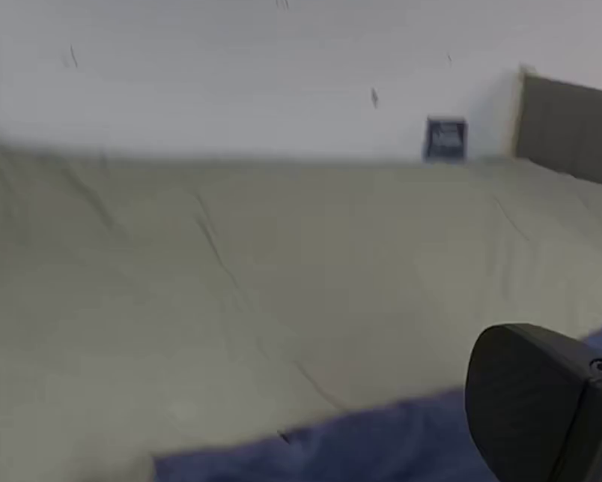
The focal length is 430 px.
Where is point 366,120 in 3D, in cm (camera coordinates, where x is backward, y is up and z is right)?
(-105.9, 30.2, 17.3)

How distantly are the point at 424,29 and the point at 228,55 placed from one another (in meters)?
0.509

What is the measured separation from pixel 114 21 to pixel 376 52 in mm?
643

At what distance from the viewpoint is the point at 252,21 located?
2.860 ft

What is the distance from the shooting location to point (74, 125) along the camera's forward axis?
91.0cm

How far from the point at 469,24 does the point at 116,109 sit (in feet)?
3.110

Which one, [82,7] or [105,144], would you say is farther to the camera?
[105,144]

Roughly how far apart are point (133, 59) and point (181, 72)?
119mm

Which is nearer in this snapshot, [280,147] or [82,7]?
[82,7]

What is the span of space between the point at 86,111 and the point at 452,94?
0.965 m

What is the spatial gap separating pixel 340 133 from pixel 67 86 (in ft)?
2.276

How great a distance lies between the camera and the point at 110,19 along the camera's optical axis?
0.798 m

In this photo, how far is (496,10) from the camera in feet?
3.241

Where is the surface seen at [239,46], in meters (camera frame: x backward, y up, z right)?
(-0.895, 0.442, -0.136)

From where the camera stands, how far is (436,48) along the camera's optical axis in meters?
1.005

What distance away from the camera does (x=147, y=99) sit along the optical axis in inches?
36.03

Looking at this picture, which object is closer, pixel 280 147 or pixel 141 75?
pixel 141 75

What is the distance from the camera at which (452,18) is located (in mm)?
973

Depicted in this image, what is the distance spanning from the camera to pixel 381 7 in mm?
920

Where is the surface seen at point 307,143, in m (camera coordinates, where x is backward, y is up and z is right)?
(-1.056, 0.243, 0.018)

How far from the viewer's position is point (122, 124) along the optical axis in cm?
93.5
